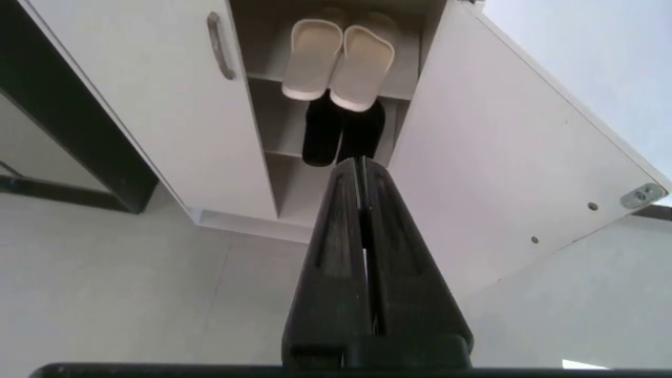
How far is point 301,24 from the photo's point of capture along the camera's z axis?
0.60 m

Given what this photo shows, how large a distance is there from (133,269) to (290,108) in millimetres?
712

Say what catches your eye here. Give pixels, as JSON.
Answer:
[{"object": "cabinet", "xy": [138, 95]}, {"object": "open door", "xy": [516, 158]}]

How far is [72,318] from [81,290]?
81mm

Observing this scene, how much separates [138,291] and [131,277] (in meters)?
0.05

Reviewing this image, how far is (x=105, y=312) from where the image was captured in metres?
1.00

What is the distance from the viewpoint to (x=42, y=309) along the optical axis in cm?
101.0

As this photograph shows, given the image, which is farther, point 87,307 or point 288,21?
point 87,307

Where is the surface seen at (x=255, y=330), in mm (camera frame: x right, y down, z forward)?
(-225, 406, 978)

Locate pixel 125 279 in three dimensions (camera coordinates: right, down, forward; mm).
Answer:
(-640, 281, 1046)

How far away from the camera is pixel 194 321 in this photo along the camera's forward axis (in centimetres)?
98.9

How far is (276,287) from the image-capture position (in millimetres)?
1032

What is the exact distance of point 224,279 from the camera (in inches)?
41.03

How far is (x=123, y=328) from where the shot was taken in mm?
981

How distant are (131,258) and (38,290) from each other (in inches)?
11.02

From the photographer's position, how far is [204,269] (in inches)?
41.57

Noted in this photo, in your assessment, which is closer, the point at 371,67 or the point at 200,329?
the point at 371,67
